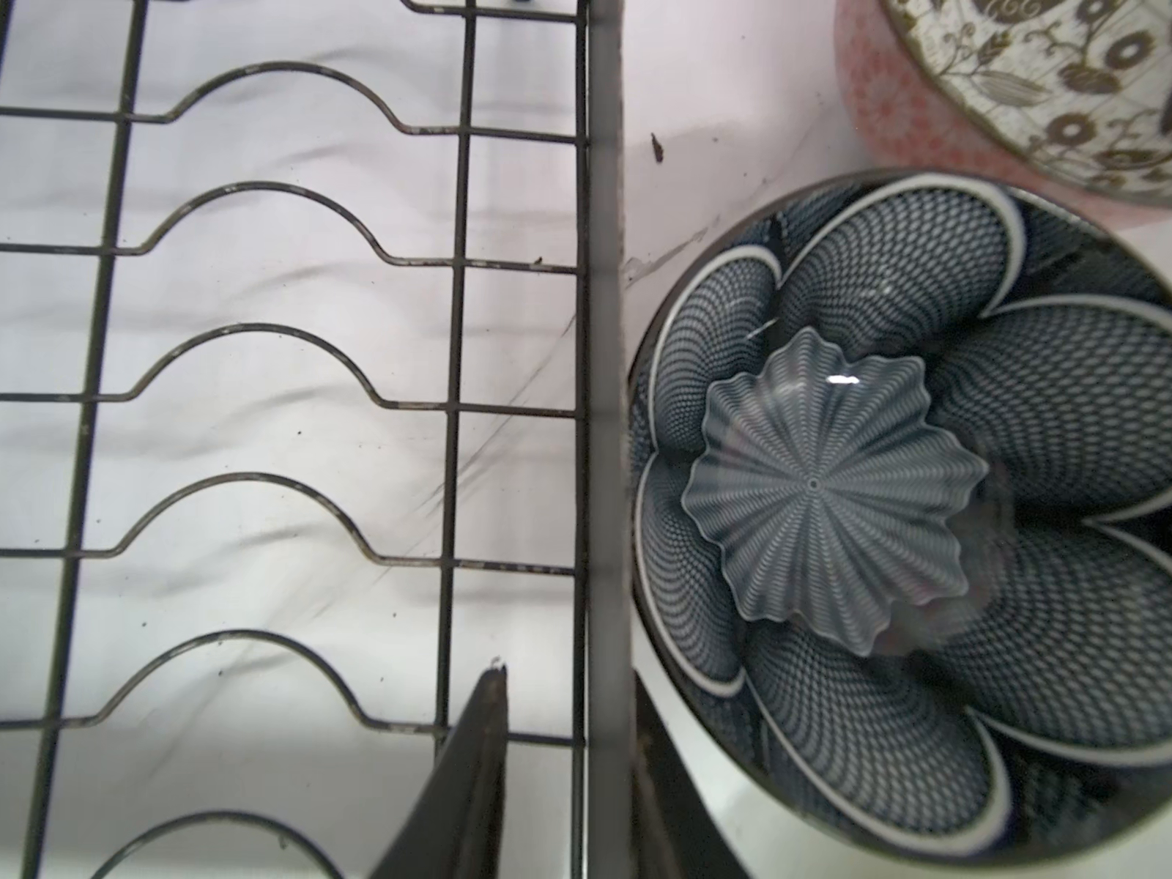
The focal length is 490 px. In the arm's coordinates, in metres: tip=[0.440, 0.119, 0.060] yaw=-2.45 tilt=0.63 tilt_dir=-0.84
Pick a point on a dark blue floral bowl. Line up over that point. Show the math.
Dark blue floral bowl: at (933, 517)
Where the gripper would land: (550, 636)
Error right in the picture ≈ 0.098 m
Error up in the picture ≈ 0.031 m
Picture right, in the arm's axes = (cos(yaw), sin(yaw)) = (cos(-2.45), sin(-2.45)) = (-0.770, -0.638)
Picture up, in the arm's axes = (-sin(yaw), cos(yaw)) = (0.638, -0.770)
Move = error right × picture right + error up × picture up = 0.098 × (-0.770, -0.638) + 0.031 × (0.638, -0.770) = (-0.056, -0.086) m
New position = tip + move = (0.440, 0.119) + (-0.056, -0.086) = (0.384, 0.033) m
Length of the move = √((-0.056)² + (-0.086)²) = 0.103 m
Lined up before moving (within 0.02 m)? 0.103 ≥ 0.02, so no
